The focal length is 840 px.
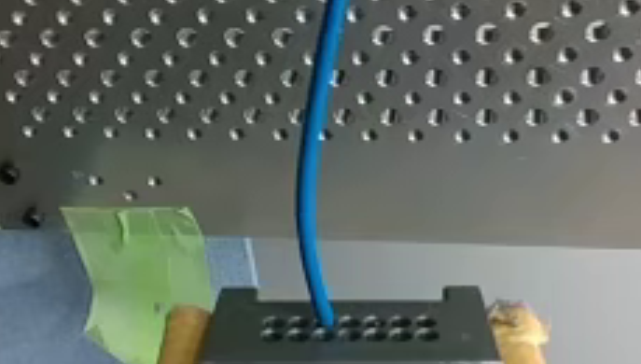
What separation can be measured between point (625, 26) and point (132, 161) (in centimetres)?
22.3

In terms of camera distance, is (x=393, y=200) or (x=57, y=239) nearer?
(x=393, y=200)

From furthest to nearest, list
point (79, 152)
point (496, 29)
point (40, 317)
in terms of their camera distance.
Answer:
point (40, 317) → point (79, 152) → point (496, 29)

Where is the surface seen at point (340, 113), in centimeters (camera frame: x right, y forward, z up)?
(0.8, 36.2, 2.9)

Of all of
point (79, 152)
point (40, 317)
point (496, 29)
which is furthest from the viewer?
point (40, 317)

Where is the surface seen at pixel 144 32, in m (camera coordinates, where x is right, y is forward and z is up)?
(-0.072, 0.350, 0.061)

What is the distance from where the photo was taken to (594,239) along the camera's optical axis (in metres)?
0.39

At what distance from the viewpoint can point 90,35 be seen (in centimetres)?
35.4

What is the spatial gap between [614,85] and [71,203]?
0.859ft

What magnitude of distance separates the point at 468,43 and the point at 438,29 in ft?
0.04

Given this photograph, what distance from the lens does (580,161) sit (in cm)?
35.5

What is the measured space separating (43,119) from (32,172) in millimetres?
37

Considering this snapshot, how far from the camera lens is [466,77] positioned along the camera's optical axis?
33.5cm

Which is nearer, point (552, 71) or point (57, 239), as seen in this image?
point (552, 71)

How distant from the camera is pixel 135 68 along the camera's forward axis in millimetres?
359

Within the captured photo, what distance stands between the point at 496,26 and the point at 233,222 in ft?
0.55

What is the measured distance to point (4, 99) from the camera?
0.38 metres

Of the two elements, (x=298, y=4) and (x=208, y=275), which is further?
(x=208, y=275)

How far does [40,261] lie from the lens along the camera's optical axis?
1.600ft

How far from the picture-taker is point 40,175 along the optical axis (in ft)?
1.36

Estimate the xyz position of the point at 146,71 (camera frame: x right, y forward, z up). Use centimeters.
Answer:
(-7.3, 35.9, 4.6)

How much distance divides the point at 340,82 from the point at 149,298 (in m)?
0.17

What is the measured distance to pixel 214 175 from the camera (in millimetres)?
395
